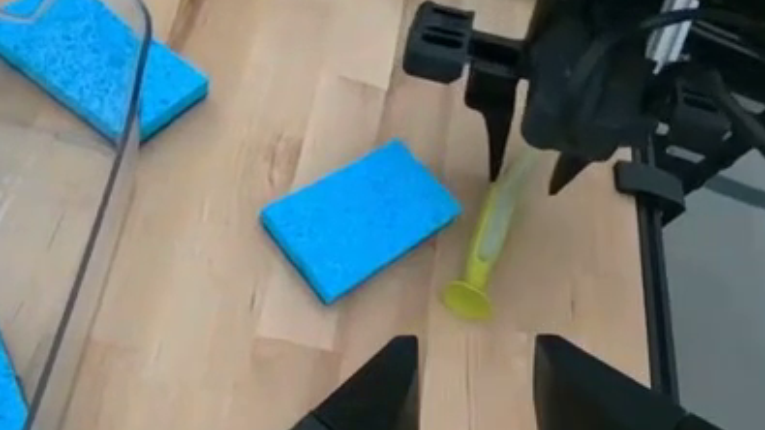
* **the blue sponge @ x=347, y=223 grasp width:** 6.2 centimetres
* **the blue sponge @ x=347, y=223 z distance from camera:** 35.0 centimetres
